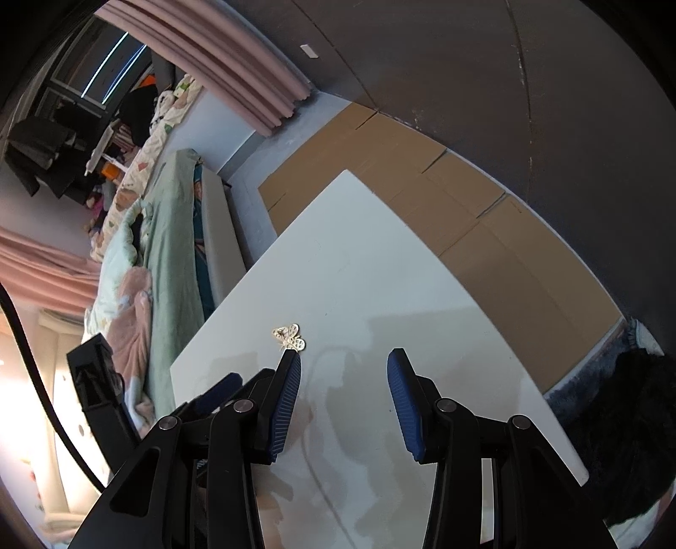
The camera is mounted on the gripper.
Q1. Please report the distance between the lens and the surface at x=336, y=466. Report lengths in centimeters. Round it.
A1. That's 19 cm.

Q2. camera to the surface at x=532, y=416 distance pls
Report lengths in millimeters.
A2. I'd estimate 119 mm.

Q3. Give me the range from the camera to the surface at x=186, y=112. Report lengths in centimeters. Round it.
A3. Approximately 105 cm.

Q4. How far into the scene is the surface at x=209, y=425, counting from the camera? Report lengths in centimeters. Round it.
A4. I'd estimate 7 cm.

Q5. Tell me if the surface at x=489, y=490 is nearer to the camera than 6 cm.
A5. No

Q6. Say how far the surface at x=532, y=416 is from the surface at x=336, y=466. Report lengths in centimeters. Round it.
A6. The distance is about 16 cm.

